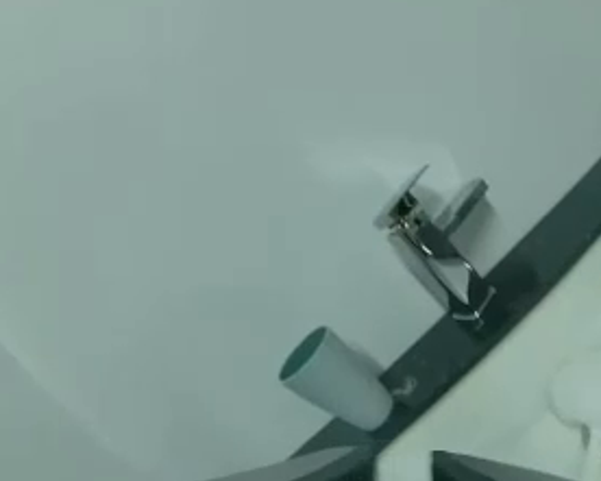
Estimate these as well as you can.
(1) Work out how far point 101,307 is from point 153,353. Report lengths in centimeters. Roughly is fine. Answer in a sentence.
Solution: Point 101,307 and point 153,353 sit about 10 centimeters from each other.
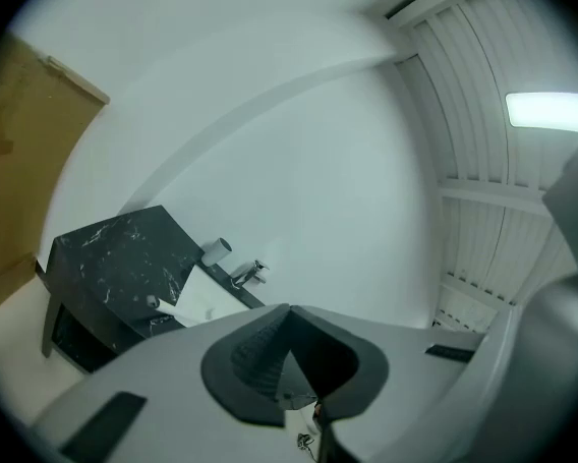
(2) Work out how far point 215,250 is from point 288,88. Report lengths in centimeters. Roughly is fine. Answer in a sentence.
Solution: Point 215,250 and point 288,88 sit about 83 centimeters from each other.
